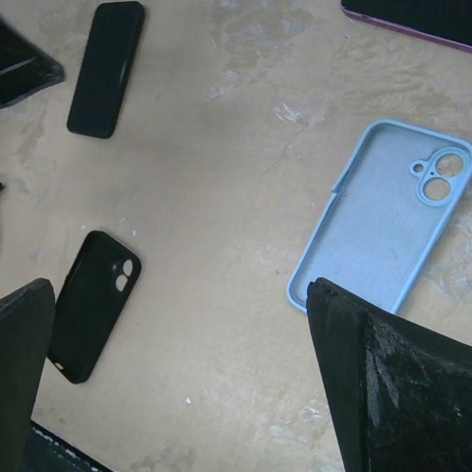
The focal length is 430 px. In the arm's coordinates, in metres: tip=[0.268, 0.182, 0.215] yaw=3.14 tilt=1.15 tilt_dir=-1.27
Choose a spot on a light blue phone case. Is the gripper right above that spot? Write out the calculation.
Light blue phone case: at (389, 212)
Spot straight below the gripper: (335, 299)
Error right in the image ≈ 0.042 m
Error up in the image ≈ 0.059 m
Image right, in the arm's axes = (cos(yaw), sin(yaw)) = (cos(3.14), sin(3.14)) = (-1.000, 0.002)
Image up, in the arm's axes = (-sin(yaw), cos(yaw)) = (-0.002, -1.000)
Move = error right * image right + error up * image up = 0.042 * (-1.000, 0.002) + 0.059 * (-0.002, -1.000) = (-0.042, -0.059) m
Target = tip + move = (0.268, 0.182) + (-0.042, -0.059) = (0.226, 0.123) m
Length of the move = sqrt((-0.042)^2 + (-0.059)^2) = 0.072 m
Lined up (within 0.02 m)? 0.072 >= 0.02, so no
